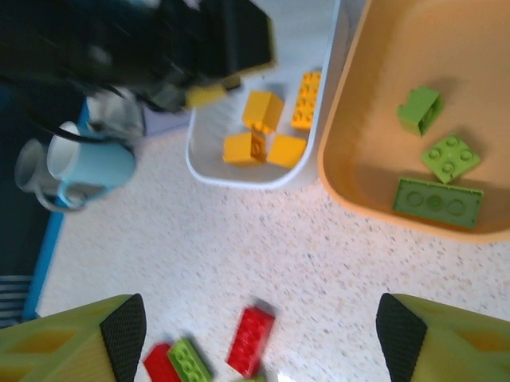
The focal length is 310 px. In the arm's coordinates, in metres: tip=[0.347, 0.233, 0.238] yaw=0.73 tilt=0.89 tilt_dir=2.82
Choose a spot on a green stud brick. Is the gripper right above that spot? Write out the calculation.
Green stud brick: at (438, 202)
Going straight down, the gripper lands at: (393, 291)
Error right in the image ≈ 0.047 m
Error up in the image ≈ 0.072 m
Image right, in the arm's axes = (cos(yaw), sin(yaw)) = (cos(0.73), sin(0.73)) = (0.745, 0.667)
Image up, in the arm's axes = (-sin(yaw), cos(yaw)) = (-0.667, 0.745)
Move = error right × image right + error up × image up = 0.047 × (0.745, 0.667) + 0.072 × (-0.667, 0.745) = (-0.013, 0.085) m
Target = tip + move = (0.347, 0.233) + (-0.013, 0.085) = (0.334, 0.318) m
Distance to move = √((-0.013)² + 0.085²) = 0.086 m
Lined up (within 0.02 m)? 0.086 ≥ 0.02, so no
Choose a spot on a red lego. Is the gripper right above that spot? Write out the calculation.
Red lego: at (256, 324)
Going straight down, the gripper lands at: (393, 291)
Error right in the image ≈ -0.136 m
Error up in the image ≈ -0.033 m
Image right, in the arm's axes = (cos(yaw), sin(yaw)) = (cos(0.73), sin(0.73)) = (0.745, 0.667)
Image up, in the arm's axes = (-sin(yaw), cos(yaw)) = (-0.667, 0.745)
Move = error right × image right + error up × image up = -0.136 × (0.745, 0.667) + (-0.033) × (-0.667, 0.745) = (-0.079, -0.115) m
Target = tip + move = (0.347, 0.233) + (-0.079, -0.115) = (0.268, 0.118) m
Distance to move = √((-0.079)² + (-0.115)²) = 0.140 m
Lined up (within 0.02 m)? 0.140 ≥ 0.02, so no
